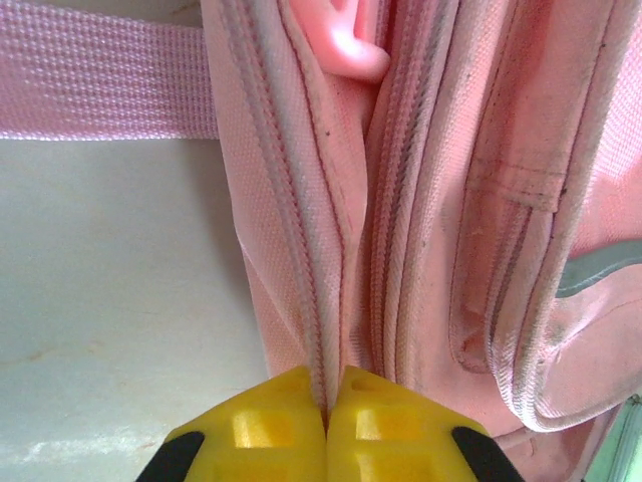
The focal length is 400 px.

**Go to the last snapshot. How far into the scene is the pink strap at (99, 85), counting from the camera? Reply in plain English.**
0.08 meters or so.

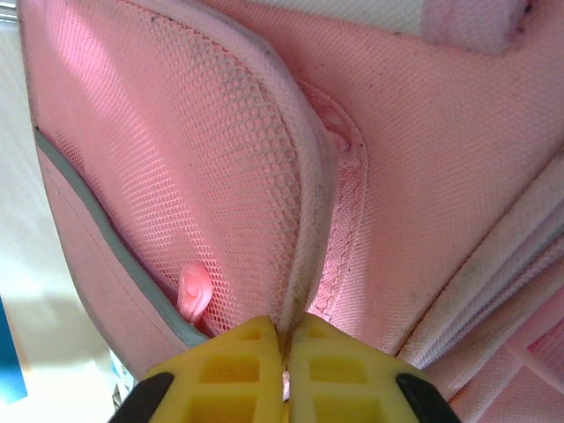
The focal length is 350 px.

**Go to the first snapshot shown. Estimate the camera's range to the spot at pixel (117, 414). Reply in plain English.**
The camera is 0.10 meters from the spot at pixel (117, 414).

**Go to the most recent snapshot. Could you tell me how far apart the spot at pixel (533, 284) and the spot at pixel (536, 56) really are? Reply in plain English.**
roughly 0.04 meters

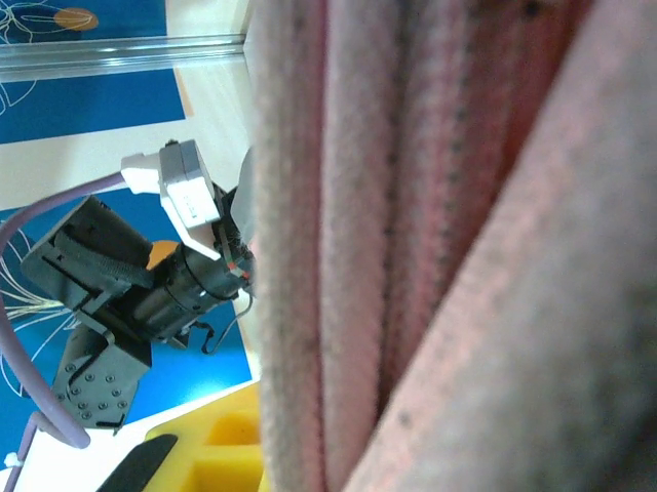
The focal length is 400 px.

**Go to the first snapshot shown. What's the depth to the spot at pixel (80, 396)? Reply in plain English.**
0.10 meters.

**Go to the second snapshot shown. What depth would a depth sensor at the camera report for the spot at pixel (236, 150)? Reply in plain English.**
Approximately 0.08 meters.

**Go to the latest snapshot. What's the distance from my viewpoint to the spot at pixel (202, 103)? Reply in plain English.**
About 0.78 meters.

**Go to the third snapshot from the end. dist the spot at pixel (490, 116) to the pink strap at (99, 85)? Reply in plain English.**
My estimate is 0.09 meters.

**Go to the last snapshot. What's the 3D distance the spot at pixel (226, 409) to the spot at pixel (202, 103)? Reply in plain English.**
Somewhere around 0.80 meters.

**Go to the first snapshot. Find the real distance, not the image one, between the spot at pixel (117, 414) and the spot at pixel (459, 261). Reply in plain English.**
It's about 0.11 meters.

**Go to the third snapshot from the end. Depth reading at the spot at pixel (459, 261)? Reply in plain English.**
The depth is 0.12 meters.

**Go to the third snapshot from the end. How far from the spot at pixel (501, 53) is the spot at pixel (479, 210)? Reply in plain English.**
Looks like 0.04 meters.

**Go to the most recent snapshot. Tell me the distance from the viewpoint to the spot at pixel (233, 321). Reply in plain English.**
The depth is 0.77 meters.

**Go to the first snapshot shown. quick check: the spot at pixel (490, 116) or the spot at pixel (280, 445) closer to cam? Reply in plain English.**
Pretty sure it's the spot at pixel (280, 445).

